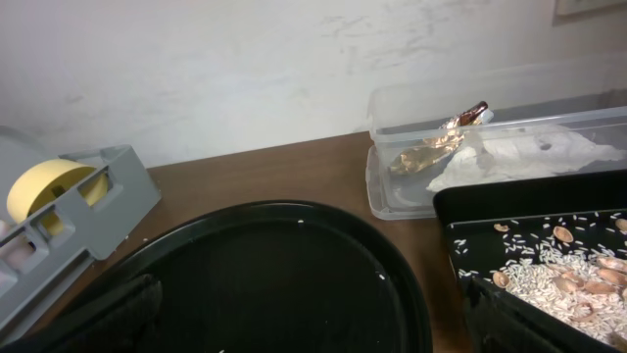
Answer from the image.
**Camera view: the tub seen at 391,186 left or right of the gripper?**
right

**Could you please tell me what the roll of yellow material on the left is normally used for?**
Sticking or sealing things, like tape

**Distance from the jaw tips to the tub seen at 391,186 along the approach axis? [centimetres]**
25.1

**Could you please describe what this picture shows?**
A brown tabletop against a white wall holds a round black tray, a grey holder with a yellow roll, a clear plastic container with a crumpled wrapper and white tissue, and a black tray of white grains and brown pieces, with dark gripper fingers at the lower edges.

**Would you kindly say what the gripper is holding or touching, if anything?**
The gripper doesn't appear to be holding anything.

